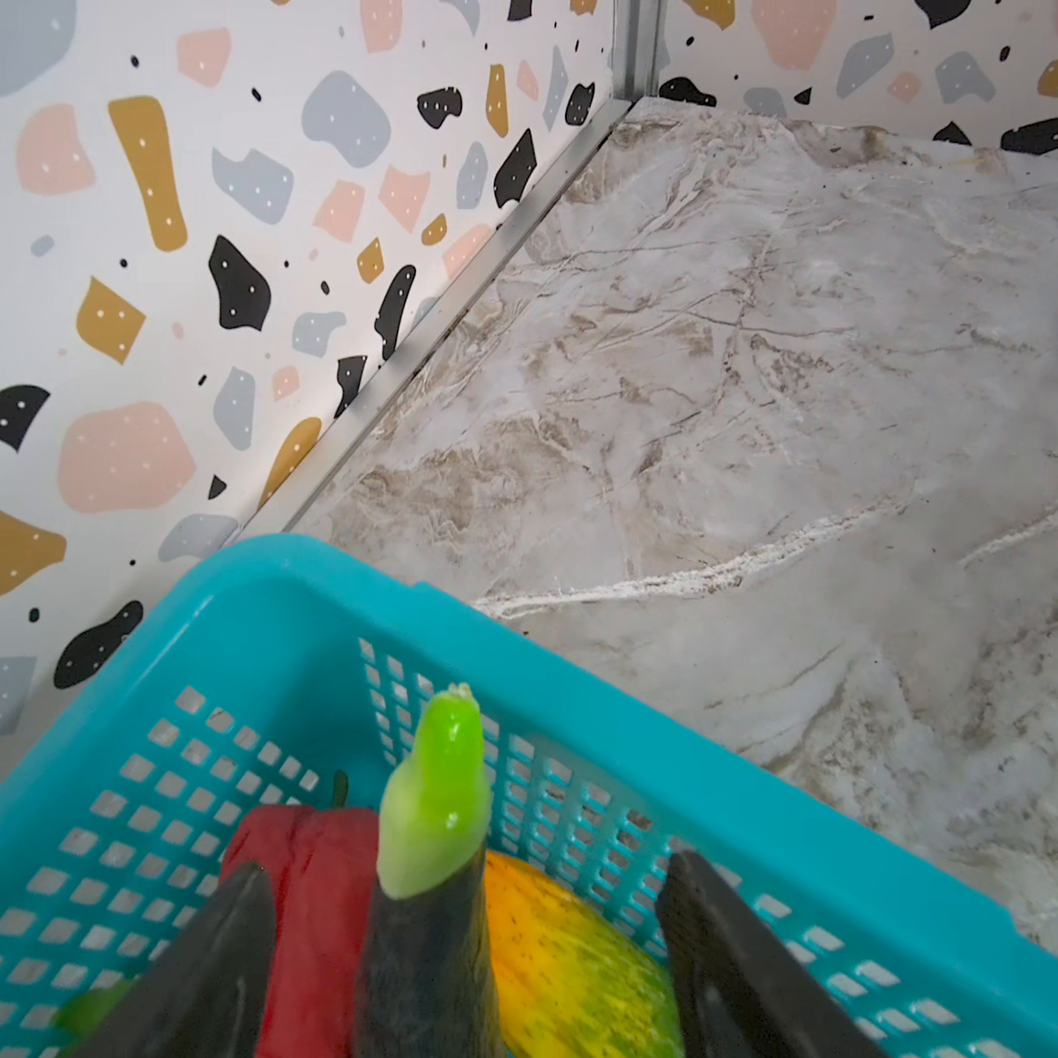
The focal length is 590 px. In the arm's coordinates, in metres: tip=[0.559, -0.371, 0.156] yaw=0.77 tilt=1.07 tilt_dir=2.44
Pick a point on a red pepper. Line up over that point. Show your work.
Red pepper: at (311, 880)
Going straight down, the gripper lands at: (493, 923)
Error right in the image ≈ -0.056 m
Error up in the image ≈ 0.014 m
Image right, in the arm's axes = (cos(yaw), sin(yaw)) = (cos(0.77), sin(0.77)) = (0.718, 0.696)
Image up, in the arm's axes = (-sin(yaw), cos(yaw)) = (-0.696, 0.718)
Move = error right · image right + error up · image up = -0.056 · (0.718, 0.696) + 0.014 · (-0.696, 0.718) = (-0.050, -0.029) m
New position = tip + move = (0.559, -0.371) + (-0.050, -0.029) = (0.509, -0.400) m
Distance to move = √((-0.050)² + (-0.029)²) = 0.058 m
Lined up to begin with (within 0.02 m)? 0.058 ≥ 0.02, so no
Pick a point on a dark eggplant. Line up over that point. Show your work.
Dark eggplant: at (426, 962)
Going straight down, the gripper lands at: (493, 923)
Error right in the image ≈ -0.013 m
Error up in the image ≈ -0.007 m
Image right, in the arm's axes = (cos(yaw), sin(yaw)) = (cos(0.77), sin(0.77)) = (0.718, 0.696)
Image up, in the arm's axes = (-sin(yaw), cos(yaw)) = (-0.696, 0.718)
Move = error right · image right + error up · image up = -0.013 · (0.718, 0.696) + (-0.007) · (-0.696, 0.718) = (-0.004, -0.014) m
New position = tip + move = (0.559, -0.371) + (-0.004, -0.014) = (0.555, -0.385) m
Distance to move = √((-0.004)² + (-0.014)²) = 0.015 m
Lined up to begin with (within 0.02 m)? 0.015 < 0.02, so yes
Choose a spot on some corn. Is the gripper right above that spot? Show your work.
Corn: at (574, 971)
Going straight down, the gripper lands at: (493, 923)
Error right in the image ≈ 0.015 m
Error up in the image ≈ -0.008 m
Image right, in the arm's axes = (cos(yaw), sin(yaw)) = (cos(0.77), sin(0.77)) = (0.718, 0.696)
Image up, in the arm's axes = (-sin(yaw), cos(yaw)) = (-0.696, 0.718)
Move = error right · image right + error up · image up = 0.015 · (0.718, 0.696) + (-0.008) · (-0.696, 0.718) = (0.016, 0.005) m
New position = tip + move = (0.559, -0.371) + (0.016, 0.005) = (0.575, -0.366) m
Distance to move = √(0.016² + 0.005²) = 0.017 m
Lined up (within 0.02 m)? 0.017 < 0.02, so yes
